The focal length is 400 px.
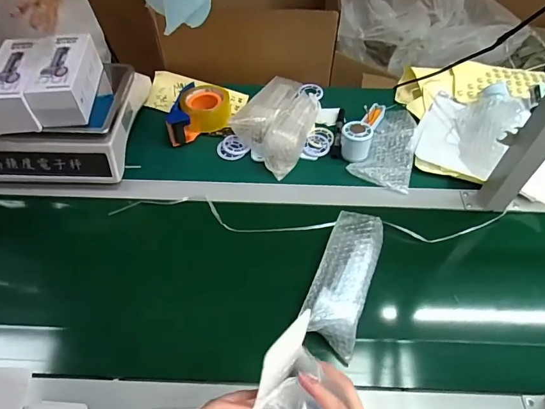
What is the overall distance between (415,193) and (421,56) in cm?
100.8

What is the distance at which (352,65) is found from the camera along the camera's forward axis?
147.1 cm

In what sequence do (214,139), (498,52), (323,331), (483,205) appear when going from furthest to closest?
(498,52) → (214,139) → (483,205) → (323,331)

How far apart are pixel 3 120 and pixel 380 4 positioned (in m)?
1.353

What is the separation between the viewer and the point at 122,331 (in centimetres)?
73.3

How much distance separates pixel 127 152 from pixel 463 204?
0.625 meters

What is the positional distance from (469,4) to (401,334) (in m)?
1.295

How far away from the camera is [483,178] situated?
2.327ft

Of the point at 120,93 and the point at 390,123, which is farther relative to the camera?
the point at 390,123

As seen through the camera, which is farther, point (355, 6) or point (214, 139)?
point (355, 6)

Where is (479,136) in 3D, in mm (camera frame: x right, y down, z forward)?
(385, -126, 741)

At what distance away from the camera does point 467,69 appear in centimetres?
84.3

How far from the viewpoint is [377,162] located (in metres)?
0.754

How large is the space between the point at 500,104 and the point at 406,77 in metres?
0.222

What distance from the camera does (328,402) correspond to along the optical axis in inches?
13.09

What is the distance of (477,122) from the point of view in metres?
0.766

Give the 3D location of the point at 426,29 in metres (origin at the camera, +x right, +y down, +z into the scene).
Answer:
(0.622, -0.706, 1.602)

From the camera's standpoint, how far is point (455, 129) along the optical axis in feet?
2.568

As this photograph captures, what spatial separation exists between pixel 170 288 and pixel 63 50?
0.458 m

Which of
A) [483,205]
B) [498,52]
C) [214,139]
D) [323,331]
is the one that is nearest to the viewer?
[323,331]

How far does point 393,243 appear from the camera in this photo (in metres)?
0.903

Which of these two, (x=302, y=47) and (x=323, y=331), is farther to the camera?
(x=302, y=47)

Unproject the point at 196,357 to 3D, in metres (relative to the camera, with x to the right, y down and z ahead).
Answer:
(-0.145, 0.290, 0.754)
